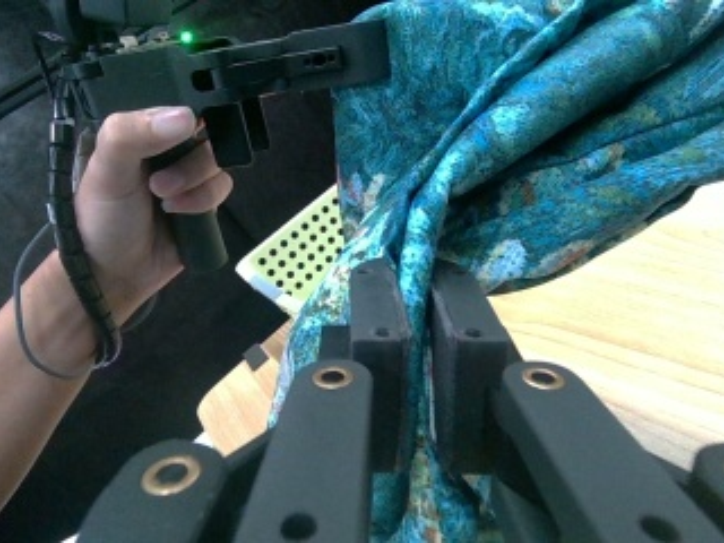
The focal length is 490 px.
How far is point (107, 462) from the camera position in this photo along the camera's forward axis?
119.3cm

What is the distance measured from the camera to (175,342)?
1.211 m

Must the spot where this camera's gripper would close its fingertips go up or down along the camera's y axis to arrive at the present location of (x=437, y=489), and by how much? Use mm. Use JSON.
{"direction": "down", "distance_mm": 34}

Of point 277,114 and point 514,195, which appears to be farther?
point 277,114

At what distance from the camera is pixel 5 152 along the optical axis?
970mm

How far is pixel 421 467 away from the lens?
92 millimetres

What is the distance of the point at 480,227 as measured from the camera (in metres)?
0.136

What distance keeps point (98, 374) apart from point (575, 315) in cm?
112.9

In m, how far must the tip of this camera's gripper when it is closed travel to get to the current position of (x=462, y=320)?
0.029

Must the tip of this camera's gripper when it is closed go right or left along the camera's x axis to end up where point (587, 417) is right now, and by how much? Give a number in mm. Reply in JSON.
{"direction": "right", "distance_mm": 20}

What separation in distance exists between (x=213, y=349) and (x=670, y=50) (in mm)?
1263

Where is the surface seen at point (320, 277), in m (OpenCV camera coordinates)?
(-0.046, 0.006, 0.543)

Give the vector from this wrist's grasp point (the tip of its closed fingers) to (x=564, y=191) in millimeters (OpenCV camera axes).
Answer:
(42, -27, 13)

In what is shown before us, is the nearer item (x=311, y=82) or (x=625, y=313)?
(x=311, y=82)

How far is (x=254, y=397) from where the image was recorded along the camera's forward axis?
451mm

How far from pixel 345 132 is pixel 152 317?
3.574 ft

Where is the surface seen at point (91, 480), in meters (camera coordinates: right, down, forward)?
(-0.653, 0.506, 1.187)

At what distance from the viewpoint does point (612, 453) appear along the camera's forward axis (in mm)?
57

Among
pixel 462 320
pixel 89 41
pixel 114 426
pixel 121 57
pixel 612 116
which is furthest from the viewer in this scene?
pixel 114 426

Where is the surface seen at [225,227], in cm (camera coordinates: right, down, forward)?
(-34.0, -11.0, 122.8)

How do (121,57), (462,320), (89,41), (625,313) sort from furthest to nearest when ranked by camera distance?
(625,313), (89,41), (121,57), (462,320)

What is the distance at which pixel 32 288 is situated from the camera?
0.859ft

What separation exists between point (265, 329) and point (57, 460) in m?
0.564

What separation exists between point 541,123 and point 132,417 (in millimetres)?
1297

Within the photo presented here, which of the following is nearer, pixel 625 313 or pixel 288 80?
pixel 288 80

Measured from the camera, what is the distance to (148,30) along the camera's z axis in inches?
9.20

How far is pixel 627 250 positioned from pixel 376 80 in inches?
9.15
